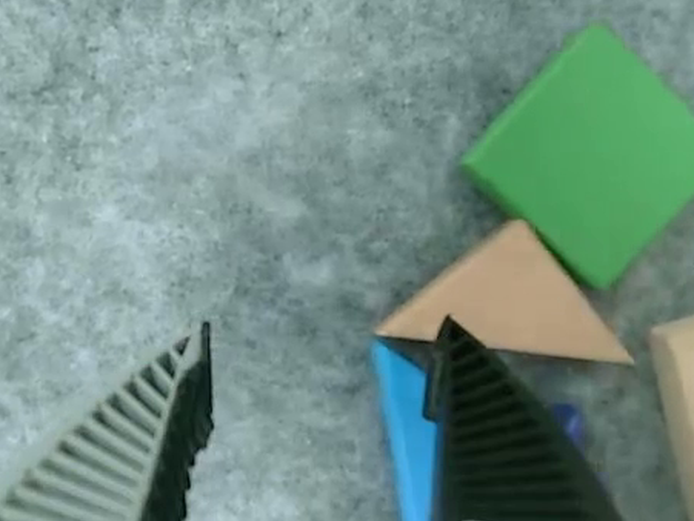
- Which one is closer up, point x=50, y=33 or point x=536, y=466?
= point x=536, y=466
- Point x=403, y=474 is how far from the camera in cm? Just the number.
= 13.5
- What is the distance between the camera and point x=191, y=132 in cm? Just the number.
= 13.3
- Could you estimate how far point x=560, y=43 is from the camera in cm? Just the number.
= 13.9
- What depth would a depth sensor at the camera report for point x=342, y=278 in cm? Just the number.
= 13.8
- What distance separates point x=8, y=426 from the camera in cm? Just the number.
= 13.5
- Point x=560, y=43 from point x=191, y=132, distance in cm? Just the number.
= 7.4
